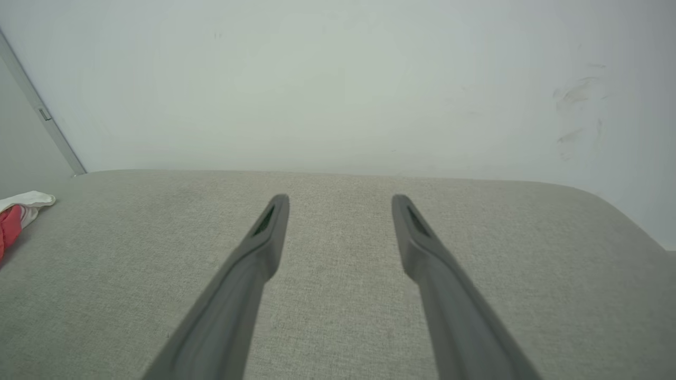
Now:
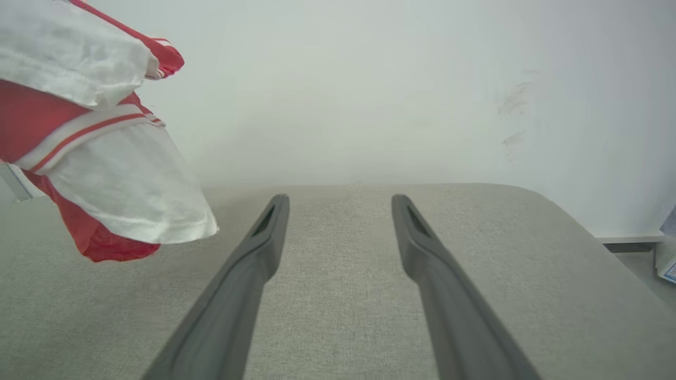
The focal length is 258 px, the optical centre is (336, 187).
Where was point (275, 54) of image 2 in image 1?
[325, 41]
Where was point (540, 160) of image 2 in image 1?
[598, 161]
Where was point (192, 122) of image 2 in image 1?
[240, 107]
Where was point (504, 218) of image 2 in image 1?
[563, 218]
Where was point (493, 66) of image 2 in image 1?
[554, 58]
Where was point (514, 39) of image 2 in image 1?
[580, 29]
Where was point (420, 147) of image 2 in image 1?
[468, 141]
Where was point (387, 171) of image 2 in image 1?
[431, 164]
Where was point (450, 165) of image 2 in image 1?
[499, 162]
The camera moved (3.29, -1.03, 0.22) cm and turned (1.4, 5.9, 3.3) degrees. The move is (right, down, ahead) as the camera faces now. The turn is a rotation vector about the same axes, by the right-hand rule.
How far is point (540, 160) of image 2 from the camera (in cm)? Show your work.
Match in image 1: (598, 161)
Lens distortion: too large to triangulate
Estimated depth ≈ 60.4 cm
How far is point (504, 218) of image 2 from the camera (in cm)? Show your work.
Match in image 1: (563, 218)
Lens distortion: too large to triangulate
Estimated depth ≈ 37.1 cm
